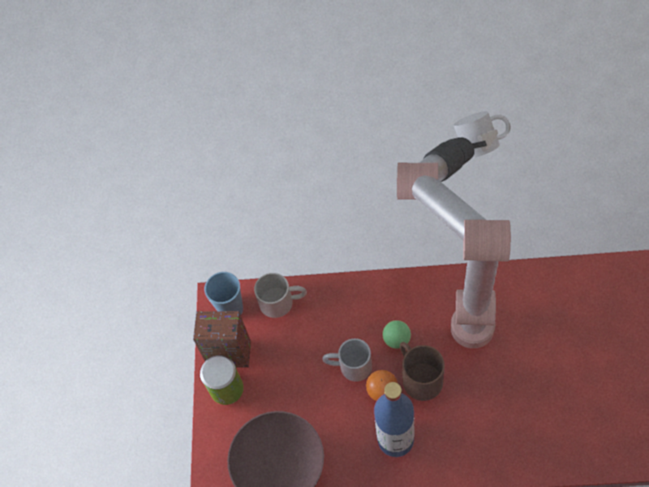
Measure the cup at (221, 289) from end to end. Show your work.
True span ≈ 9.0 cm
Edge pixels: (219, 272), (225, 311)
Span in the image = sqrt((225 - 219)^2 + (311 - 272)^2) = 39 px
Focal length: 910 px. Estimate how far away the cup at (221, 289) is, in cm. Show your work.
Distance = focal length * true span / span in the image = 910 * 9.0 / 39 = 210.0 cm
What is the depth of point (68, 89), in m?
3.51
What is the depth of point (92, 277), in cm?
309.7
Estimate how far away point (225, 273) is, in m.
2.01
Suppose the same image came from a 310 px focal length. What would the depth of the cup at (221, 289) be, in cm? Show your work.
Distance = focal length * true span / span in the image = 310 * 9.0 / 39 = 71.5 cm
